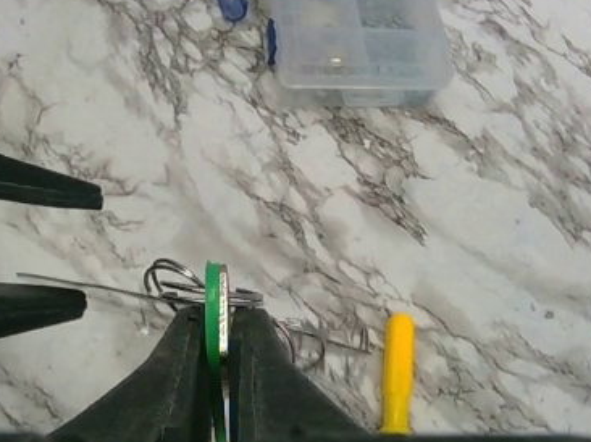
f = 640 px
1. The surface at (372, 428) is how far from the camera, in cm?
41.3 cm
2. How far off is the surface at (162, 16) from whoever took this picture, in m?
0.517 m
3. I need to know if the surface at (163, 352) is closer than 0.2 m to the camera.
yep
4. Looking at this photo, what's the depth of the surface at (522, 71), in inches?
22.2 in
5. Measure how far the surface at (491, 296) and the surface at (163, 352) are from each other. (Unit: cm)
39.7 cm
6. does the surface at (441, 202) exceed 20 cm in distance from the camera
yep
